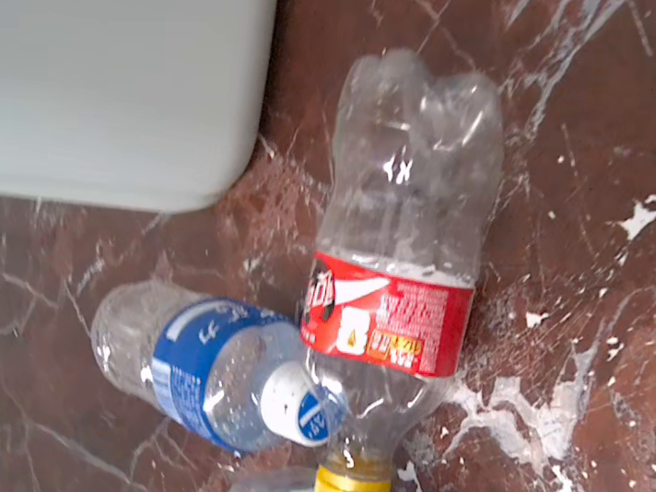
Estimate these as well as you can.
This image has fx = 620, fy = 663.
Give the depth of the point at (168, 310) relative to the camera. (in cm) That's 31.8 cm.
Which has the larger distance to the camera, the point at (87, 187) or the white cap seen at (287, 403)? The more distant is the point at (87, 187).
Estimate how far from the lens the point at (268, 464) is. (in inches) Depth: 13.4 in.
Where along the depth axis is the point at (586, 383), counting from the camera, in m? Somewhere near 0.205 m.
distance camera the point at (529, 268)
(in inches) 9.0 in or so.
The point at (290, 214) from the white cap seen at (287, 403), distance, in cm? My estimate is 11.5 cm.
